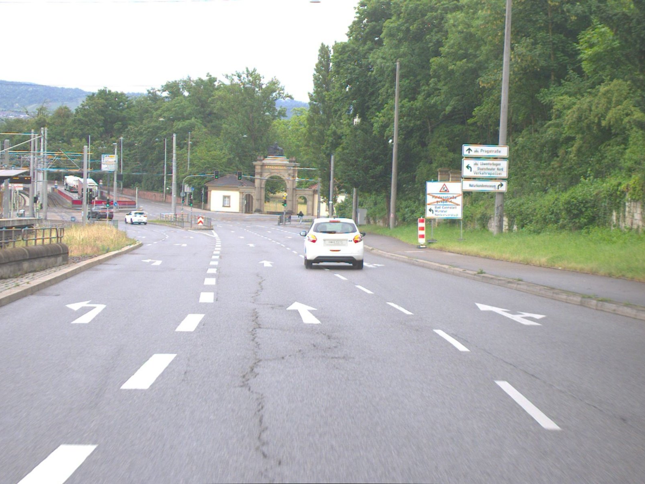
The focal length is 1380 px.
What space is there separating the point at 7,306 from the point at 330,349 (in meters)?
7.71

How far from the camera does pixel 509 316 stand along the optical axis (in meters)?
20.2

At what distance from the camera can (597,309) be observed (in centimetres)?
2213

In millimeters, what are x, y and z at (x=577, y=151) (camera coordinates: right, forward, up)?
(11123, 60211, 3898)

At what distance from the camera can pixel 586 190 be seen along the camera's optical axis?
5046 cm

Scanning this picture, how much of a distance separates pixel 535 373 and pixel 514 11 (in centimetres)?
5590

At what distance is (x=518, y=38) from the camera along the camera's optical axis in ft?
234

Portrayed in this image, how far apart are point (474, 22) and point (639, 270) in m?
49.6

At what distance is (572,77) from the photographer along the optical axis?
70.4 meters

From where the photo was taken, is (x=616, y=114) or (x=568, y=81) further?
(x=568, y=81)

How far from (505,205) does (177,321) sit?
53483 mm

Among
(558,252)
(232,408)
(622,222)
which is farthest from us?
(622,222)

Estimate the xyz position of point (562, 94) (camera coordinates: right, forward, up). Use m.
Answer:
(11.14, 64.10, 6.80)

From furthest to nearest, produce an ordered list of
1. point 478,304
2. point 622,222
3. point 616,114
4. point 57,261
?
point 616,114, point 622,222, point 57,261, point 478,304

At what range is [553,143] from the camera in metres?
67.7

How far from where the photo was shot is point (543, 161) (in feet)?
215

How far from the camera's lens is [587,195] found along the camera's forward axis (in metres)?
50.4

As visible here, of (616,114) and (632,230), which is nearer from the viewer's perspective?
(632,230)

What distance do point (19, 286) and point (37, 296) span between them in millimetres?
1172

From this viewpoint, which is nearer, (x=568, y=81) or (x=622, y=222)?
(x=622, y=222)

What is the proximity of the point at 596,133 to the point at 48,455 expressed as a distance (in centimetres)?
5327

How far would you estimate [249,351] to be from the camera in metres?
15.2

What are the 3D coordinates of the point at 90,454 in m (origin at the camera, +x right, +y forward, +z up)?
(-1.44, 8.59, -1.31)
